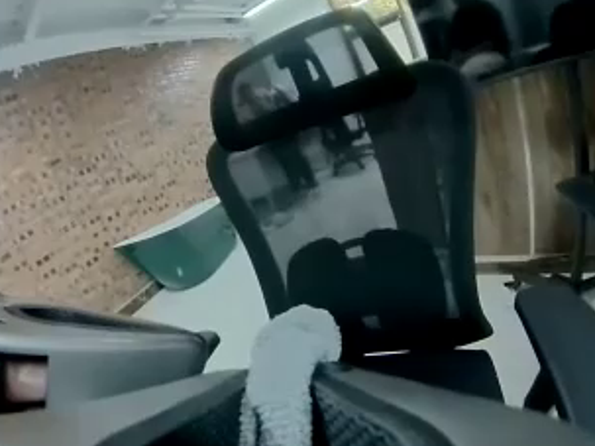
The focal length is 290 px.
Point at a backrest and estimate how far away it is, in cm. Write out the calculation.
Position in the image: (342, 156)
Edges: (218, 195), (471, 176)
Size in pixels = sqrt((471 - 218)^2 + (195 - 176)^2) = 254 px
Physical size: about 47.0 cm
Distance from the camera = focal length * physical size / size in pixels = 290 * 47.0 / 254 = 53.7 cm
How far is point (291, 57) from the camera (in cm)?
45.5
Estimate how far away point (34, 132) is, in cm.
218.0
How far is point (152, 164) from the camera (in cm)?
306.5
